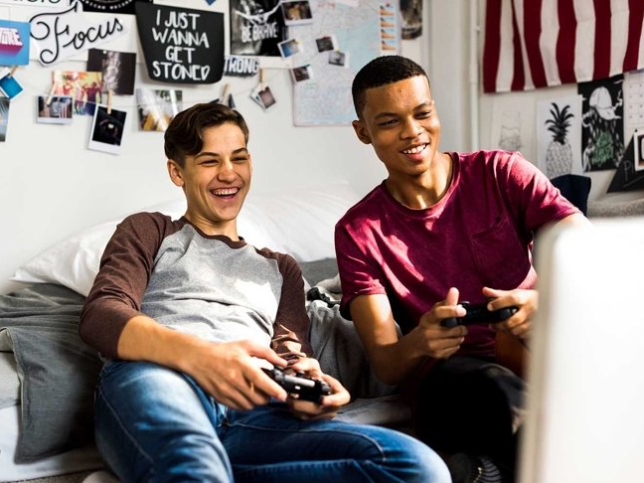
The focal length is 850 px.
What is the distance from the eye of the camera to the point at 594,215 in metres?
2.38

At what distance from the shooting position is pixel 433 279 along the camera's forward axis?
1.56 metres

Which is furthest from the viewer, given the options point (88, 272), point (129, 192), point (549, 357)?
point (129, 192)

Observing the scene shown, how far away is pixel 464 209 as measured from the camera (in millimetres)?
1591

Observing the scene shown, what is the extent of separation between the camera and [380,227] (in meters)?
1.61

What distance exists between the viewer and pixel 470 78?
3.07m

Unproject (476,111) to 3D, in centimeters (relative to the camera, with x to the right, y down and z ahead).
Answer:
(56, -47, 307)

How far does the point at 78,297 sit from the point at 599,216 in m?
1.42

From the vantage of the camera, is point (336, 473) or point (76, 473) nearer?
point (336, 473)

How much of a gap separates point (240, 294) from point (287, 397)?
0.29 m

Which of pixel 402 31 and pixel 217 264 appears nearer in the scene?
pixel 217 264

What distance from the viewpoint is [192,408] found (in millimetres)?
1186

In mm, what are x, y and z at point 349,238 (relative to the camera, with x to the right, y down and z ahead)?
(52, -7, 1609)

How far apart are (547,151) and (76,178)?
1.51 m

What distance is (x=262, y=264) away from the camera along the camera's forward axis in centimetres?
160

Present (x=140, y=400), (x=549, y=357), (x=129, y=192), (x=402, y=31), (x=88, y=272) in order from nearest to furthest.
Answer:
(x=549, y=357)
(x=140, y=400)
(x=88, y=272)
(x=129, y=192)
(x=402, y=31)

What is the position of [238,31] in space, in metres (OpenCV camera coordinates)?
(-0.28, -0.69, 2.79)

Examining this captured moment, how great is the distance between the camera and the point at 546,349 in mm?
667

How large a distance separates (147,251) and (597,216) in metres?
1.38

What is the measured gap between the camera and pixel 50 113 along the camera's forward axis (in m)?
2.50

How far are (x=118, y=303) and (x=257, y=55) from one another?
5.47ft

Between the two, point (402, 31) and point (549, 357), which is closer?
point (549, 357)

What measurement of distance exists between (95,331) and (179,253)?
0.88 ft
